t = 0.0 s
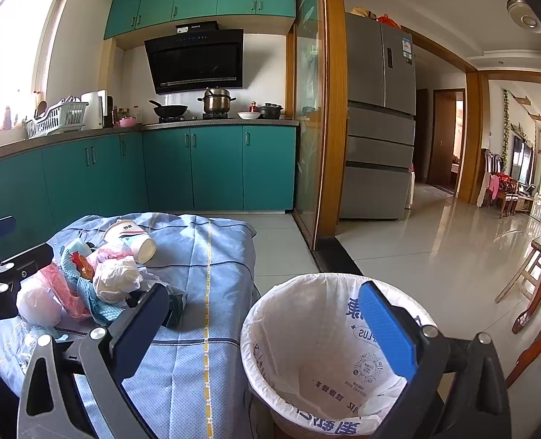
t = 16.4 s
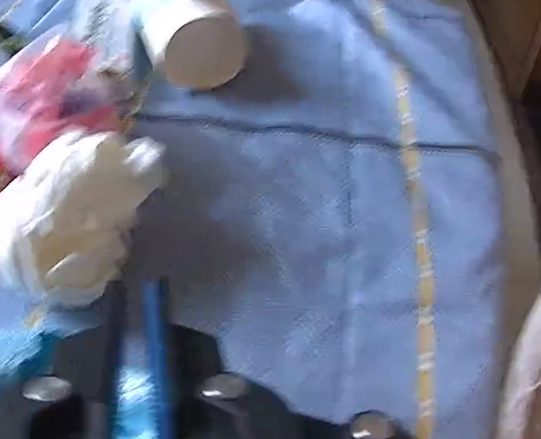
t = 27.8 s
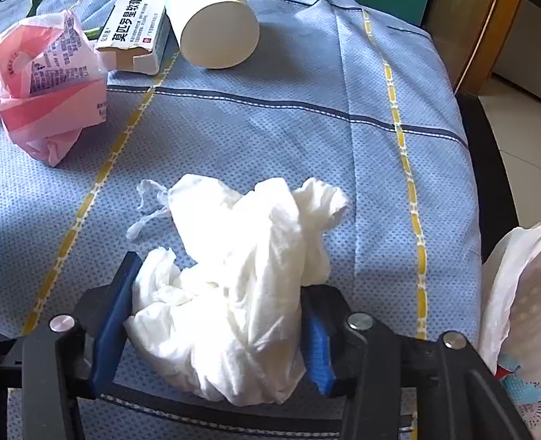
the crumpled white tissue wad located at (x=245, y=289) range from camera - 0.08 meters
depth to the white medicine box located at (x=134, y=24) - 0.18 meters
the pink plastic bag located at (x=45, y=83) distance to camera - 0.12 meters
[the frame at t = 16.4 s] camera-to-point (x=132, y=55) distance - 0.26 meters
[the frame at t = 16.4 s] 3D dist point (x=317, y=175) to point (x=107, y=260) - 0.11 meters
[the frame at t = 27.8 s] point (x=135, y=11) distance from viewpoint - 0.19 meters
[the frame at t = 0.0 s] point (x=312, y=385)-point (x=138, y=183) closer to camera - point (x=312, y=385)
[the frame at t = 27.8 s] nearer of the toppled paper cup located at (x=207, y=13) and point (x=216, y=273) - point (x=216, y=273)
